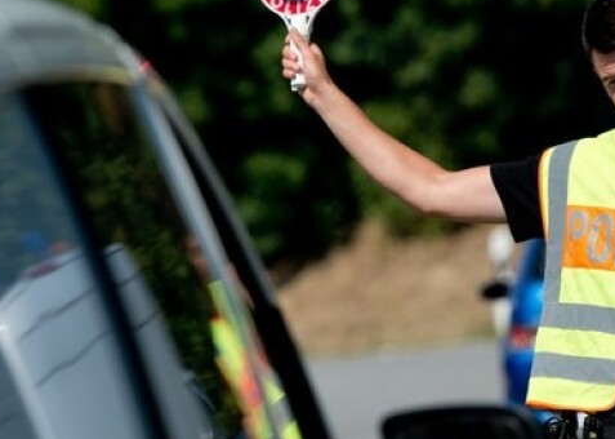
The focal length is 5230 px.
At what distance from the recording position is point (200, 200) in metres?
7.42

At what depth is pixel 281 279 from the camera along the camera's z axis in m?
51.6

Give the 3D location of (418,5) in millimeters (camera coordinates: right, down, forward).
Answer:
(1047, -2015, 49385)

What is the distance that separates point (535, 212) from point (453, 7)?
3904 centimetres

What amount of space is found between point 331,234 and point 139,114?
45270 millimetres

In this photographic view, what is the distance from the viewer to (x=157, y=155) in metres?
6.79

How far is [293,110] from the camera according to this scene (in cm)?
5078

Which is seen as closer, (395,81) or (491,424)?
(491,424)

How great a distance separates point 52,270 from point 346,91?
45.5 m

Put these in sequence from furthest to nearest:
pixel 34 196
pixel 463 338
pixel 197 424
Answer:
pixel 463 338 > pixel 197 424 > pixel 34 196

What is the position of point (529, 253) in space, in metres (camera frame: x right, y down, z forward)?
(1.00, 0.15, 23.65)

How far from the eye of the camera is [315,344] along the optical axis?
155ft

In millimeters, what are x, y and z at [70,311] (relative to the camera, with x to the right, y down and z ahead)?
(-241, 94, 5322)

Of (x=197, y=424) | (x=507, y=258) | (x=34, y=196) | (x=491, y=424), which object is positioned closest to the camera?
(x=34, y=196)

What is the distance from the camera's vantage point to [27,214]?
203 inches

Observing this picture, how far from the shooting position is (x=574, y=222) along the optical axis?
32.5 feet

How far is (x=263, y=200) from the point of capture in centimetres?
5114

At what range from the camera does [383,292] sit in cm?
4991

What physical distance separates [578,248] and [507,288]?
17334 millimetres

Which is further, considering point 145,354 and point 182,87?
point 182,87

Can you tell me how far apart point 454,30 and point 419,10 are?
40 cm

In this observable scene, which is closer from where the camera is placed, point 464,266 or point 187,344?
point 187,344

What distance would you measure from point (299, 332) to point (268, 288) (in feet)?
132
